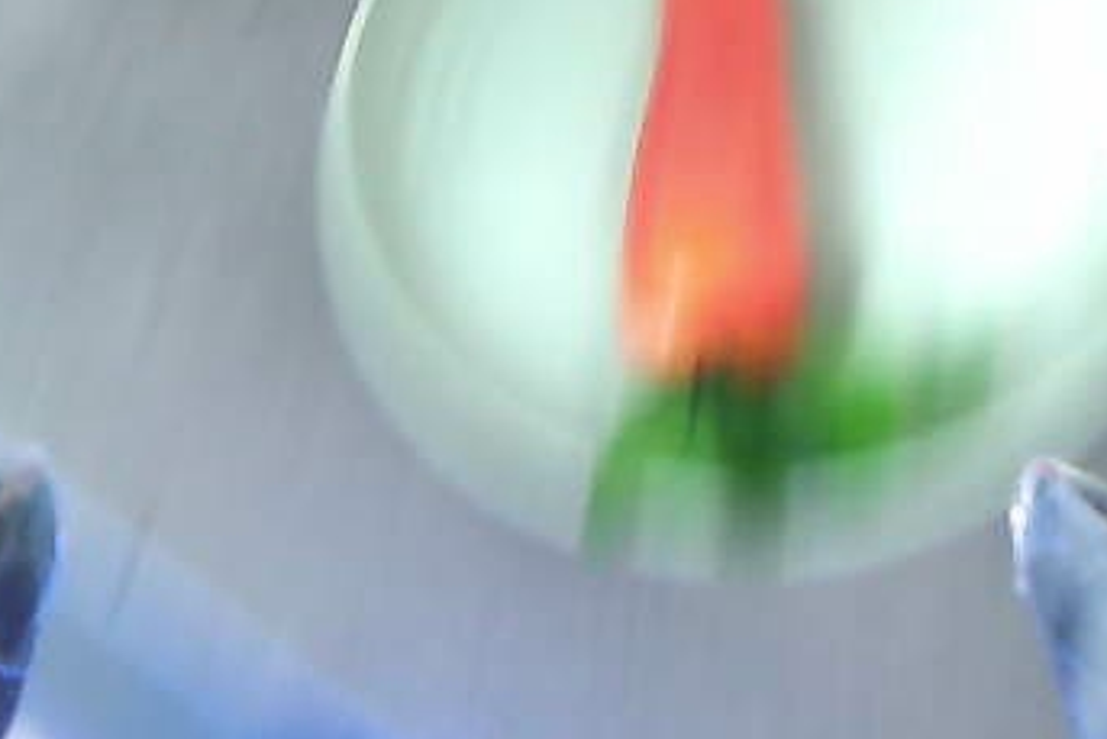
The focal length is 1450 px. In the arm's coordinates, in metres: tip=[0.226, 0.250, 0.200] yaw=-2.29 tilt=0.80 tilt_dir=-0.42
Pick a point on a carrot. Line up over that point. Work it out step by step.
Carrot: at (718, 217)
Going straight down, the gripper lands at: (795, 677)
Offset right in the image ≈ -0.006 m
Offset up in the image ≈ 0.085 m
Image right, in the arm's axes = (cos(yaw), sin(yaw)) = (cos(-2.29), sin(-2.29)) = (-0.659, -0.752)
Image up, in the arm's axes = (-sin(yaw), cos(yaw)) = (0.752, -0.659)
Move = offset right * image right + offset up * image up = -0.006 * (-0.659, -0.752) + 0.085 * (0.752, -0.659) = (0.068, -0.052) m
Goal = tip + move = (0.226, 0.250) + (0.068, -0.052) = (0.294, 0.198) m
Distance to move = sqrt(0.068^2 + (-0.052)^2) = 0.086 m
Lined up before moving (within 0.02 m)? 0.086 >= 0.02, so no
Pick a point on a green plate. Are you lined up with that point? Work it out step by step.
Green plate: at (1018, 46)
Going straight down, the gripper lands at: (795, 677)
Offset right in the image ≈ 0.058 m
Offset up in the image ≈ 0.132 m
Image right, in the arm's axes = (cos(yaw), sin(yaw)) = (cos(-2.29), sin(-2.29)) = (-0.659, -0.752)
Image up, in the arm's axes = (-sin(yaw), cos(yaw)) = (0.752, -0.659)
Move = offset right * image right + offset up * image up = 0.058 * (-0.659, -0.752) + 0.132 * (0.752, -0.659) = (0.061, -0.131) m
Goal = tip + move = (0.226, 0.250) + (0.061, -0.131) = (0.287, 0.119) m
Distance to move = sqrt(0.061^2 + (-0.131)^2) = 0.145 m
Lined up (within 0.02 m)? 0.145 >= 0.02, so no
